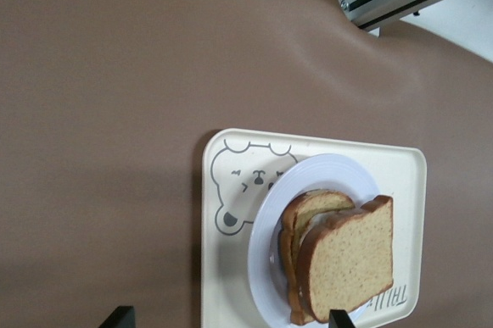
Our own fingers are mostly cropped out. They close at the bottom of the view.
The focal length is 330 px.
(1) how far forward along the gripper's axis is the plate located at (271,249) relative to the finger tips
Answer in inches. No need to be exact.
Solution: 8
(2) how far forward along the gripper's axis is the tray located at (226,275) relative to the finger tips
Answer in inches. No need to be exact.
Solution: 7
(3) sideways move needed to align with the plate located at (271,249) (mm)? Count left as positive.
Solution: -31
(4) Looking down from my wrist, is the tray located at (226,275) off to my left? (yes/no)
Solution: yes
